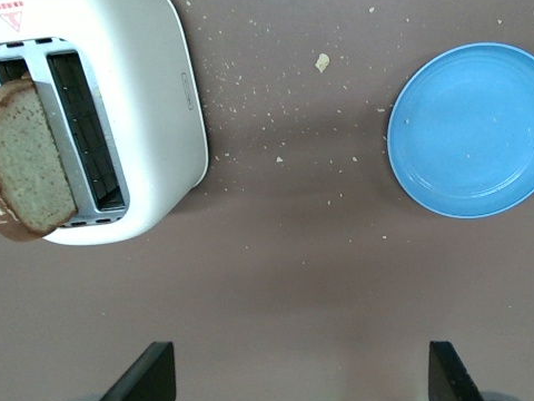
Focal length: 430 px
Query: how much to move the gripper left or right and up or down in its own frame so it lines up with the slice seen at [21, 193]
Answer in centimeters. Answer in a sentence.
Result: Aligning the claw with the slice seen at [21, 193] in the gripper frame takes 20.7 cm left and 4.6 cm up.
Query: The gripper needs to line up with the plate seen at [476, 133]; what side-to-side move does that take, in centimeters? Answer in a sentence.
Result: To line the gripper up with the plate seen at [476, 133], it needs to move 17.7 cm right.
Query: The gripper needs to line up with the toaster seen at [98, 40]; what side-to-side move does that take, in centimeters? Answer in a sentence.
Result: To be in line with the toaster seen at [98, 40], the fingertips should slide 16.1 cm left.
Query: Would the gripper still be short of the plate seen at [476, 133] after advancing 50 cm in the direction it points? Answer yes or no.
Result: No.
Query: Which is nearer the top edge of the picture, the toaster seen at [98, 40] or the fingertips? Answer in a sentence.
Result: The toaster seen at [98, 40] is nearer the top of the picture than the fingertips.
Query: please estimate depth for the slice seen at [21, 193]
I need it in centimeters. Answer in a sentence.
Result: The slice seen at [21, 193] sits 29.9 cm from the camera.
